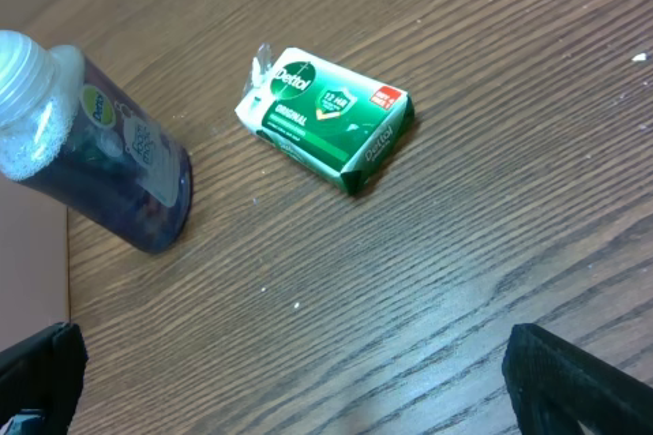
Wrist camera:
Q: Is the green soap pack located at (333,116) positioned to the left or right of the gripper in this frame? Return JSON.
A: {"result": "right"}
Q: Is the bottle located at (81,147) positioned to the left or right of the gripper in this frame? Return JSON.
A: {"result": "left"}
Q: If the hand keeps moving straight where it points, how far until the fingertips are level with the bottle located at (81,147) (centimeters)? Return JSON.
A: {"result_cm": 12.1}
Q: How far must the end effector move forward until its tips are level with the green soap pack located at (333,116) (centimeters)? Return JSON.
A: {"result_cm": 14.5}
